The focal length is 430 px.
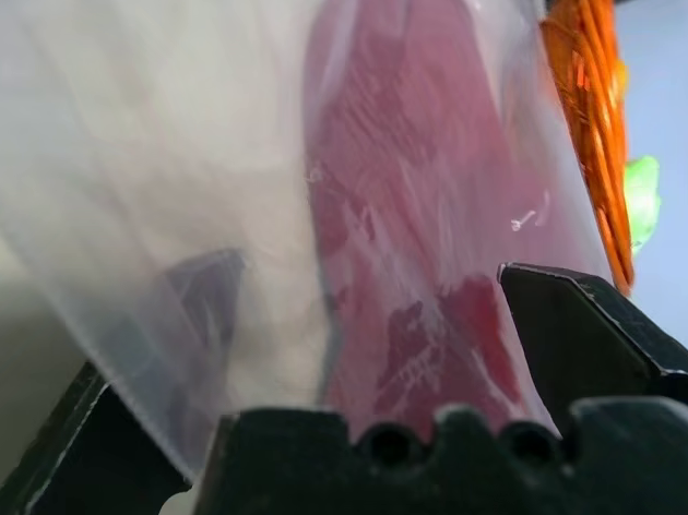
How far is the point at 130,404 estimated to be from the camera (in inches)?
2.63

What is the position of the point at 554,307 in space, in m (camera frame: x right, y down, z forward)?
(0.040, 0.009, 0.082)

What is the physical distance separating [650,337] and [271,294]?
8.0 cm

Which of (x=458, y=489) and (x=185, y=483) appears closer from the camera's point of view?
(x=458, y=489)

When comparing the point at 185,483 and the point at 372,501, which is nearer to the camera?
the point at 372,501

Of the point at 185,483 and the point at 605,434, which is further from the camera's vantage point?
the point at 185,483

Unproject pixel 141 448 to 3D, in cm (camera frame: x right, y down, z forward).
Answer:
(-3.2, 3.0, 6.7)

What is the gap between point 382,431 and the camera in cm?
5.3

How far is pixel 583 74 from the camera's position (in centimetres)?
25.5

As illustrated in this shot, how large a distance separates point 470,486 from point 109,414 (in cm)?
5.1

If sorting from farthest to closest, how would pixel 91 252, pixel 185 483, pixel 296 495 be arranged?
1. pixel 91 252
2. pixel 185 483
3. pixel 296 495

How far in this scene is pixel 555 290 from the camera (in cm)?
8.1

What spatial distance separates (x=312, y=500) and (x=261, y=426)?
0.01 m

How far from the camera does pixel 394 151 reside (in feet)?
0.46

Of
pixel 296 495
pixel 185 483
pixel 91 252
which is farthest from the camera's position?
pixel 91 252

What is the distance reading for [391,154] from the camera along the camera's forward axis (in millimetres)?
139

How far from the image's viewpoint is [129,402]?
0.07 metres

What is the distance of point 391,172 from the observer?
137 millimetres

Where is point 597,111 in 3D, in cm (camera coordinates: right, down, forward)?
(14.7, -8.5, 24.9)

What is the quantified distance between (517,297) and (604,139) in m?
0.20

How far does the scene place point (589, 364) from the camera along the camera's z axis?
72 millimetres

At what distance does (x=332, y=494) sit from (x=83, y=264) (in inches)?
3.57
